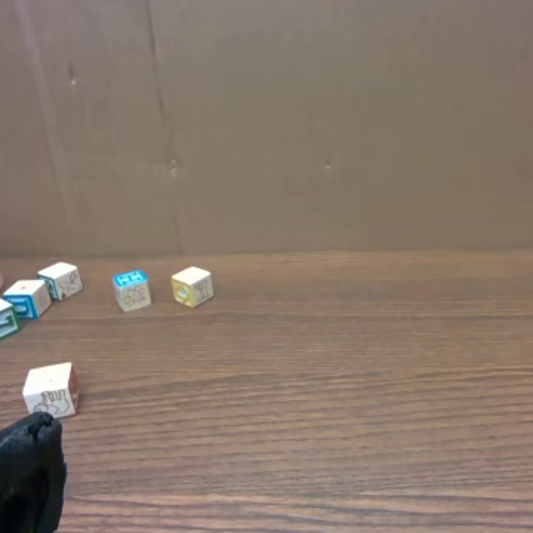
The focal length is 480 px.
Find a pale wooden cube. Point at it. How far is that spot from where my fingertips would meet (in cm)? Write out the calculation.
Where the fingertips would meet: pixel (313, 441), depth ≈ 9.5 cm
Pale wooden cube: pixel (191, 282), depth ≈ 50.1 cm
Ahead = object depth − fingertip depth = 50.1 − 9.5 = 40.6 cm
Right of the fingertips ≈ -12.7 cm
Down from the fingertips ≈ -1.7 cm
Straight-line distance = √(ahead² + right² + down²) = √(40.6² + (-12.7)² + (-1.7)²) = 42.6 cm
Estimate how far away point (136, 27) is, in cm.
52.6
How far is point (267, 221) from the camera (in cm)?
62.2
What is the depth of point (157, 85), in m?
0.552
